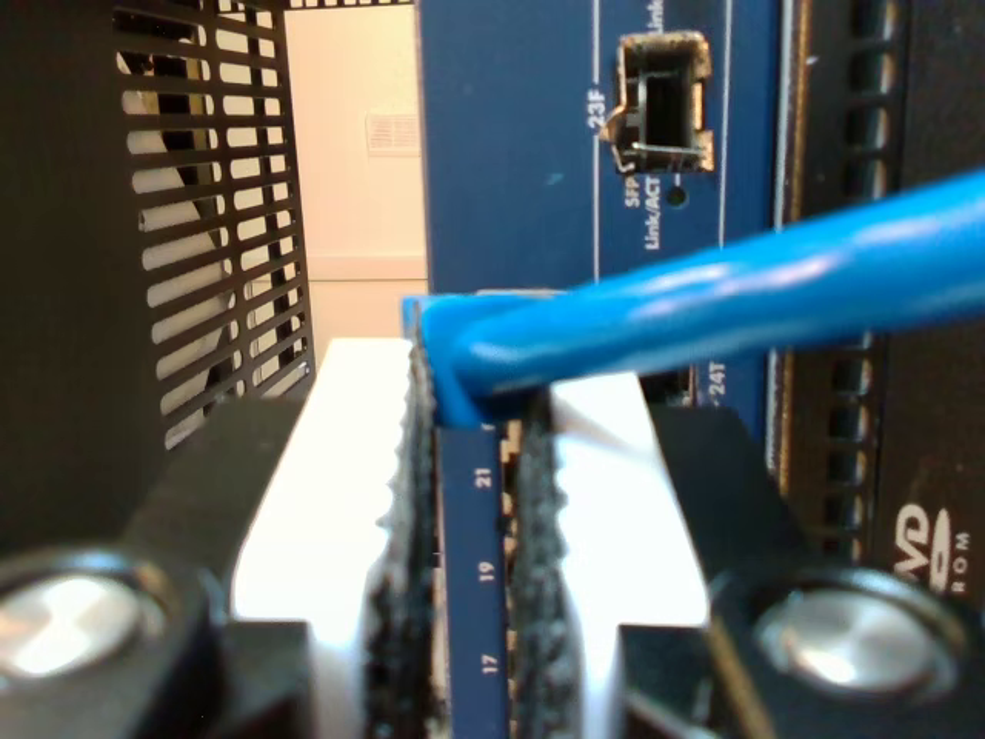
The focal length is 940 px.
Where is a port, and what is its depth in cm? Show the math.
Pixel: (654, 131)
Opposite edges: (653, 34), (658, 170)
Apparent size = √((658 - 653)² + (170 - 34)²) = 136 px
Actual size ≈ 1.7 cm
Distance from the camera = focal length · actual size / apparent size = 940 · 1.7 / 136 = 11.8 cm
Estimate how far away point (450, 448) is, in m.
0.137
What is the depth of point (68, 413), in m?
0.315
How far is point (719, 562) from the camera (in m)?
0.072
